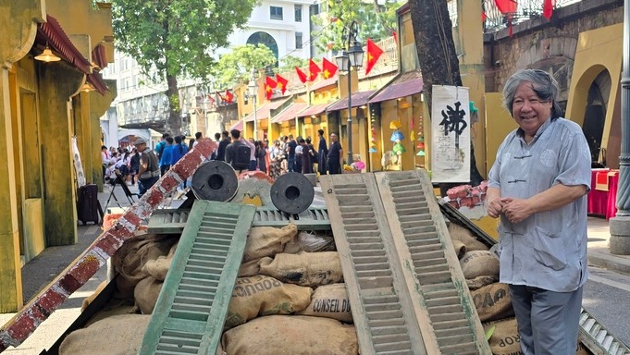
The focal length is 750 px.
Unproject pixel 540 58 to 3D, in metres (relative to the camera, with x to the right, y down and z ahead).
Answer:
(5.92, -3.12, 19.41)

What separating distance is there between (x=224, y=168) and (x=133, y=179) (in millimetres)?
19331

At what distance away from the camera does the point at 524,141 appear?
3904 mm

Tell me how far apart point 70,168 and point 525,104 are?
10515 mm

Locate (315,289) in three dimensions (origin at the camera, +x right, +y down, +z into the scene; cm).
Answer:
(0, 66, 443)

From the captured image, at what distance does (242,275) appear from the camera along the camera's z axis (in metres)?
4.40

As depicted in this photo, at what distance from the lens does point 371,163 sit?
99.0ft

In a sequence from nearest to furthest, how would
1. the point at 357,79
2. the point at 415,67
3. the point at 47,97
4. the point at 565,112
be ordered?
the point at 47,97 → the point at 565,112 → the point at 415,67 → the point at 357,79

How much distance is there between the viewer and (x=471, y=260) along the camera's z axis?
4487 mm

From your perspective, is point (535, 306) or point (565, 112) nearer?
point (535, 306)

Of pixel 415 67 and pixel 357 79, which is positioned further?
pixel 357 79

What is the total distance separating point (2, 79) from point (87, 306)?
364 cm

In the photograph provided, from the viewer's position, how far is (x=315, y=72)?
35913 millimetres

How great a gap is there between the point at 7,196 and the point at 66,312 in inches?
49.9

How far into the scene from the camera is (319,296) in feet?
14.2

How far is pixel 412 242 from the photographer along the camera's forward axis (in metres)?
4.54

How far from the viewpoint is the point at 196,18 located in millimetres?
32716

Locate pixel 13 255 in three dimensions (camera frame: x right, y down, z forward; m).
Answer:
(-2.93, 0.77, 7.65)

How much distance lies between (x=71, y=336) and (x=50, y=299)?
427mm

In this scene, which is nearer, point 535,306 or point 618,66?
point 535,306

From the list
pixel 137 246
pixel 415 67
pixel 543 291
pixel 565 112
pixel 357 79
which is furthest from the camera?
pixel 357 79

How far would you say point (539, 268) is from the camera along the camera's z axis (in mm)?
3649

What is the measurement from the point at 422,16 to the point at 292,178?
382 inches
